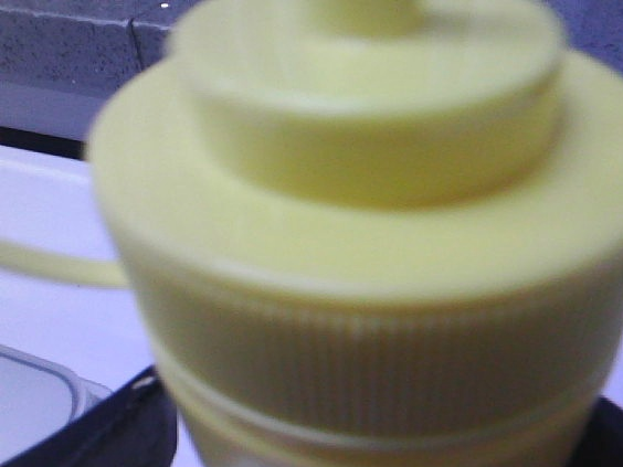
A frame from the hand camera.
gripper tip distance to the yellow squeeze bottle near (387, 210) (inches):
3.0
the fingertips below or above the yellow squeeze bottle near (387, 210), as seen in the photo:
below
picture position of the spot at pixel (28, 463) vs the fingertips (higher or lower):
lower
